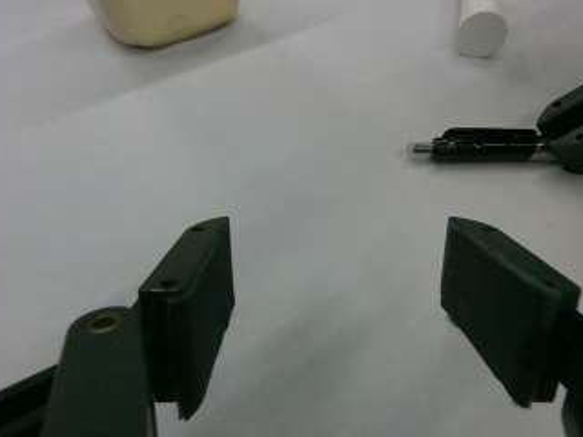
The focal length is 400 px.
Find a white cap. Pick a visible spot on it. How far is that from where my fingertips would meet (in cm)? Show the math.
Where the fingertips would meet: pixel (339, 245), depth ≈ 11.4 cm
White cap: pixel (481, 33), depth ≈ 22.4 cm
Forward = object depth - fingertip depth = 22.4 - 11.4 = 11.0 cm
Right of the fingertips ≈ 9.1 cm
Down from the fingertips ≈ -11.3 cm
Distance = √(forward² + right² + down²) = √(11.0² + 9.1² + (-11.3)²) = 18.2 cm
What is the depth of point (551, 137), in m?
0.179
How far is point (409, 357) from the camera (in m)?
0.127
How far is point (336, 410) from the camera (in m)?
0.117
